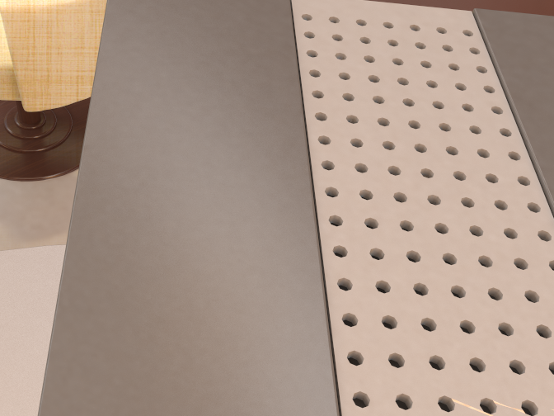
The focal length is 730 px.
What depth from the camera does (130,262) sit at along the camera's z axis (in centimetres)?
24

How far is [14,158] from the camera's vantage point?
2163 mm

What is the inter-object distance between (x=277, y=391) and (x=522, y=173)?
0.15 metres

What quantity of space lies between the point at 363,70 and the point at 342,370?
0.50ft

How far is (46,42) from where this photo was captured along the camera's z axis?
1.66 metres

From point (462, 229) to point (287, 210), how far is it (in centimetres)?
7

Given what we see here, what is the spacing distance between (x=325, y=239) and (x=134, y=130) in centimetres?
8

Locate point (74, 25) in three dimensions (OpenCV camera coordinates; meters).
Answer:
(-0.47, -0.42, 1.67)

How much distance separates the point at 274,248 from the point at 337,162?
5 cm

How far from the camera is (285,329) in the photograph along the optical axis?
0.76ft

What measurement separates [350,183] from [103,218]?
9 centimetres

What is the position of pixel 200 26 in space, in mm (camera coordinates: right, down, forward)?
(-34, -82, 329)

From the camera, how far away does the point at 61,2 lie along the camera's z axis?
1.61 meters

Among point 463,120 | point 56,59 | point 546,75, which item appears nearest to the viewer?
point 463,120

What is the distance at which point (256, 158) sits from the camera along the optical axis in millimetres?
279

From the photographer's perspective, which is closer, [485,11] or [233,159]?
[233,159]

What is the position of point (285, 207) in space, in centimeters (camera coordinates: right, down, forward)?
(0, 0, 26)

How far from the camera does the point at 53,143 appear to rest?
2216mm

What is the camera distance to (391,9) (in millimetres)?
367

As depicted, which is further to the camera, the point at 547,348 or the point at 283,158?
the point at 283,158

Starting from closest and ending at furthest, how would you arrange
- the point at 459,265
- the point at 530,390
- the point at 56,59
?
the point at 530,390
the point at 459,265
the point at 56,59

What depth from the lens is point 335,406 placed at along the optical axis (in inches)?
8.5

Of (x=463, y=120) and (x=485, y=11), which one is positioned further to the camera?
(x=485, y=11)
